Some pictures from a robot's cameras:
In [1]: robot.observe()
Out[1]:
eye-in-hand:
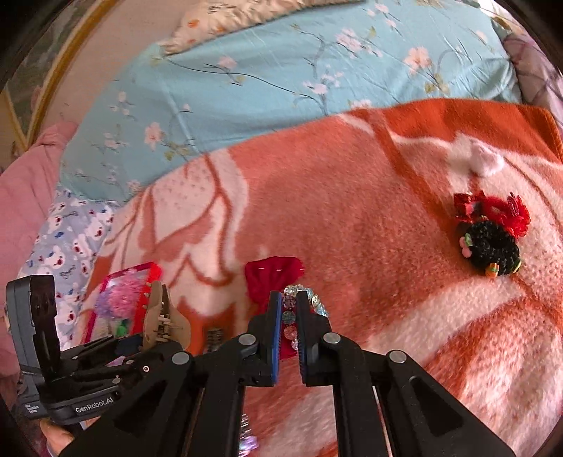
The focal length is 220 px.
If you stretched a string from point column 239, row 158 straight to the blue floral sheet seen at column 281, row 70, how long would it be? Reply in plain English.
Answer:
The blue floral sheet seen at column 281, row 70 lies at a distance from point column 239, row 158 of about 18.8 cm.
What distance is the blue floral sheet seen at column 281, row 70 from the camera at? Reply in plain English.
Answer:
In this image, the depth of the blue floral sheet seen at column 281, row 70 is roughly 30.5 cm.
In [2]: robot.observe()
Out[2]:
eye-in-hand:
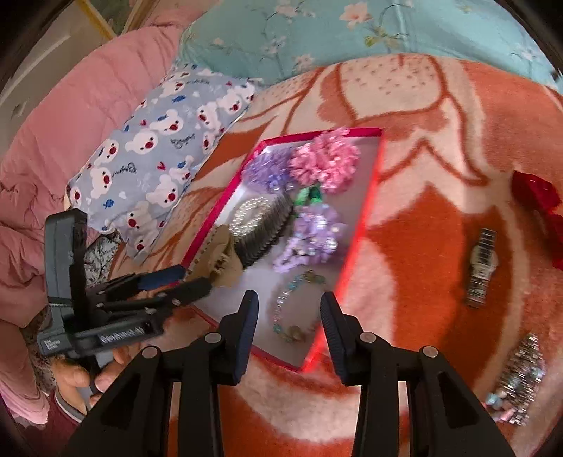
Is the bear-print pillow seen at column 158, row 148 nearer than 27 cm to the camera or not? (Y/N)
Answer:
N
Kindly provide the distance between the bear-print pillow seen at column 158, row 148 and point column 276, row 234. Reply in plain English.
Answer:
Point column 276, row 234 lies at a distance from the bear-print pillow seen at column 158, row 148 of about 35.1 cm.
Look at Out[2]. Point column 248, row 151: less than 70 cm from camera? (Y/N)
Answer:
Y
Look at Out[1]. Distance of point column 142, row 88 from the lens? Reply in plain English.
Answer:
Point column 142, row 88 appears at a camera distance of 29.3 cm.
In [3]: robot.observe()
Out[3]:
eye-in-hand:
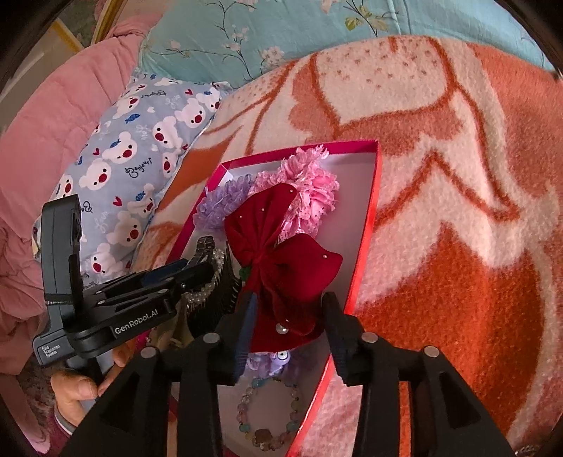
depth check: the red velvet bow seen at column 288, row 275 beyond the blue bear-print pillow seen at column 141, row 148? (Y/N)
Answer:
N
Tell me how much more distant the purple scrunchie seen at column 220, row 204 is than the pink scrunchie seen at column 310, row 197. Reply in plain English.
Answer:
In this image, the purple scrunchie seen at column 220, row 204 is behind the pink scrunchie seen at column 310, row 197 by roughly 6.0 cm.
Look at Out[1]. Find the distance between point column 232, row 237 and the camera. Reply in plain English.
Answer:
The range from the camera to point column 232, row 237 is 33.4 cm.
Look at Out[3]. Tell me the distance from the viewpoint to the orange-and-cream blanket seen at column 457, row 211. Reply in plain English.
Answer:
The orange-and-cream blanket seen at column 457, row 211 appears at a camera distance of 13.6 cm.
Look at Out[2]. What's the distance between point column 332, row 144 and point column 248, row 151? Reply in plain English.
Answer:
Between point column 332, row 144 and point column 248, row 151, the distance is 22.5 cm.
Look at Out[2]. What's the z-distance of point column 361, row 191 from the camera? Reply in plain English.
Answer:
The distance from the camera to point column 361, row 191 comes out to 22.6 cm.
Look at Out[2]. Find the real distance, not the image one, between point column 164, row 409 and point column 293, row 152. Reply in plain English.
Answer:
The distance from point column 164, row 409 to point column 293, row 152 is 28.1 cm.
